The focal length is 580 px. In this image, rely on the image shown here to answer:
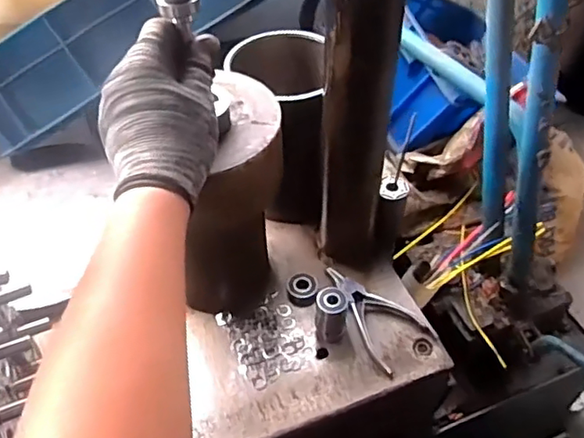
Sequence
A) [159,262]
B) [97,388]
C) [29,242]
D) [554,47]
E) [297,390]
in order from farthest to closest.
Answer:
[29,242] → [297,390] → [554,47] → [159,262] → [97,388]

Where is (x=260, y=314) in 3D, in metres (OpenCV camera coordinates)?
(-0.034, 0.102, 0.624)

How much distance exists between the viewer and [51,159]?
0.769m

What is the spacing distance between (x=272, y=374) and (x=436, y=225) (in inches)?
14.61

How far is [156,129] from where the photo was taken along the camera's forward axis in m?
0.405

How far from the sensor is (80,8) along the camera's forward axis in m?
0.703

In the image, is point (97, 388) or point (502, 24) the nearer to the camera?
point (97, 388)

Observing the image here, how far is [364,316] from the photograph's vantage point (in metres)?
0.619

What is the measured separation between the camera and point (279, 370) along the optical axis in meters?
0.583

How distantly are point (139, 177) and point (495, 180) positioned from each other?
17.28 inches

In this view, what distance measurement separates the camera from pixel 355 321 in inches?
24.09

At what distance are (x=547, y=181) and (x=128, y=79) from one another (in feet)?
3.092

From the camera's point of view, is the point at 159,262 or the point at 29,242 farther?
the point at 29,242

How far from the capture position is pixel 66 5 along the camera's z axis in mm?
699

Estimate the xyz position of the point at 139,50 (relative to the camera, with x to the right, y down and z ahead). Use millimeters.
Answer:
(-109, -120, 415)

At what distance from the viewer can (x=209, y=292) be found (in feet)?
1.967

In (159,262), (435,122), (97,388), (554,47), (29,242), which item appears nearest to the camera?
(97,388)

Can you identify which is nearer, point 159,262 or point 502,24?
point 159,262

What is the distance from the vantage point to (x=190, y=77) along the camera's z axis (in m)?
0.432

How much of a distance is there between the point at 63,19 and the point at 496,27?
495 mm

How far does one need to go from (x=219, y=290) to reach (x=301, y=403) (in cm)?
14.2

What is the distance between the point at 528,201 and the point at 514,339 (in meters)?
0.191

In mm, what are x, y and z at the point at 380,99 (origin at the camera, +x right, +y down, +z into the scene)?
(79, -107, 520)
